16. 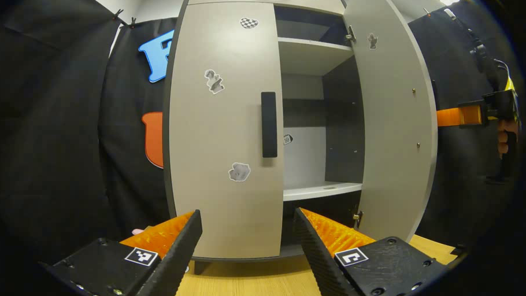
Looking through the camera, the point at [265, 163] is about 37.7 centimetres away.
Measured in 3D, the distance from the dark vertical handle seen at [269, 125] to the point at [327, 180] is 48.3 centimetres.
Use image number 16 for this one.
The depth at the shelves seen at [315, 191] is 45.1 centimetres.
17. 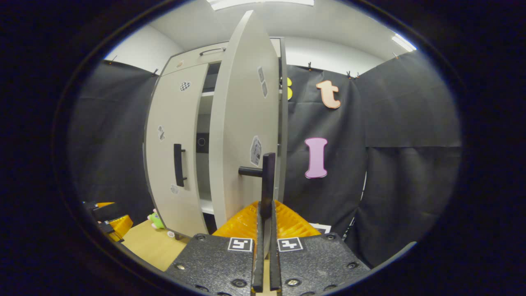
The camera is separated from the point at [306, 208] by 79.6 centimetres.
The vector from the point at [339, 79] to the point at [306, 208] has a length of 108.6 centimetres.
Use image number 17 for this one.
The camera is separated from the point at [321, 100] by 74.7 centimetres.
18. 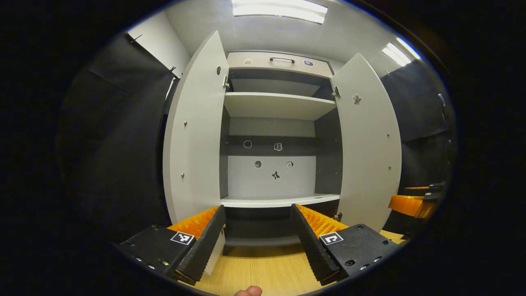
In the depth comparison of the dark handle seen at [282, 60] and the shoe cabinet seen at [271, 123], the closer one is the dark handle.
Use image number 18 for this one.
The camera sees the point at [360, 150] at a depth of 33.2 centimetres.
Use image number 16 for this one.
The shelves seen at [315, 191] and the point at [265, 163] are 17.6 centimetres apart.
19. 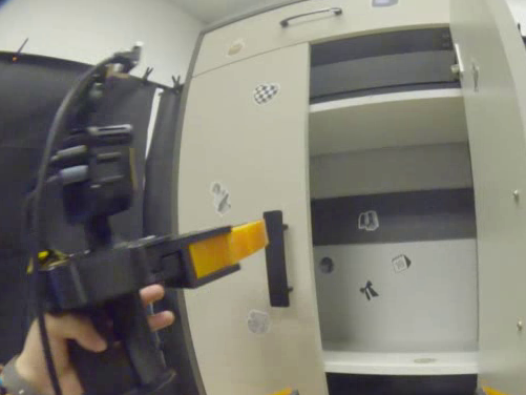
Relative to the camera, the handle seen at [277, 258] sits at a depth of 45.0 centimetres.
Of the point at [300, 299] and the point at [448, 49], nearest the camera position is the point at [300, 299].
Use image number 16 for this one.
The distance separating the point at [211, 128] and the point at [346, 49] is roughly 43.2 centimetres.
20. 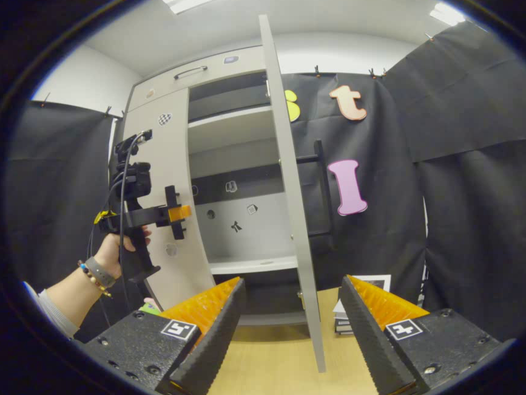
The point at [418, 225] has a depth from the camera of 85.4 centimetres.
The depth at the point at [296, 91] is 85.6 centimetres.
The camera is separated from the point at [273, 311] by 59.6 centimetres.
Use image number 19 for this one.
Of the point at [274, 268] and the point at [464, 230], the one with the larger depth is the point at [464, 230].
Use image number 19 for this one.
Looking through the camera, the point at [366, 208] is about 76.6 centimetres away.
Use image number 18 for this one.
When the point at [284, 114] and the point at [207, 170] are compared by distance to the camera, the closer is the point at [207, 170].
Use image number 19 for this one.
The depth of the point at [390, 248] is 72.8 centimetres.
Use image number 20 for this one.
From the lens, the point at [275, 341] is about 52.1 centimetres away.
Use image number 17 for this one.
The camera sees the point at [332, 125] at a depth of 75.2 centimetres.
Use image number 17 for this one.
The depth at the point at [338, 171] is 79.0 centimetres.
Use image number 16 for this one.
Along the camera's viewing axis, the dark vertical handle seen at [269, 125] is 34.3 centimetres out.
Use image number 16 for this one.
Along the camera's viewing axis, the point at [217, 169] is 36.4 centimetres out.
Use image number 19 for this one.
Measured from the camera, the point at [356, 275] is 75.5 centimetres away.
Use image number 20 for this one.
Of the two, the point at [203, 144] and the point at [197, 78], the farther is the point at [203, 144].
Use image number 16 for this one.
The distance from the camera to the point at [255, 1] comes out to 34.2 centimetres.
